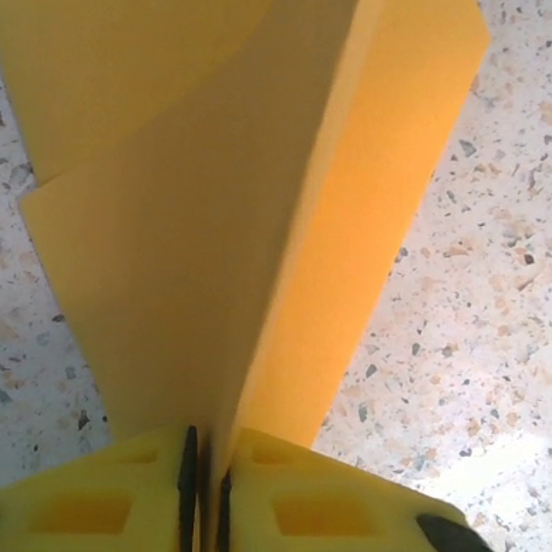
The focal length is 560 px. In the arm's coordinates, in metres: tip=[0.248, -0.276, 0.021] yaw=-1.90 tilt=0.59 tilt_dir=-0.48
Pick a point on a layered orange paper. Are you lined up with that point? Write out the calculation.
Layered orange paper: at (236, 84)
Where the gripper would land: (205, 454)
Offset right in the picture ≈ 0.006 m
Offset up in the picture ≈ 0.068 m
Picture right, in the arm's axes = (cos(yaw), sin(yaw)) = (cos(-1.90), sin(-1.90)) = (-0.323, -0.946)
Picture up, in the arm's axes = (-sin(yaw), cos(yaw)) = (0.946, -0.323)
Move = offset right * picture right + offset up * picture up = 0.006 * (-0.323, -0.946) + 0.068 * (0.946, -0.323) = (0.062, -0.028) m
Goal = tip + move = (0.248, -0.276) + (0.062, -0.028) = (0.310, -0.304) m
Distance to move = sqrt(0.062^2 + (-0.028)^2) = 0.068 m
Lined up (within 0.02 m)? 0.068 >= 0.02, so no
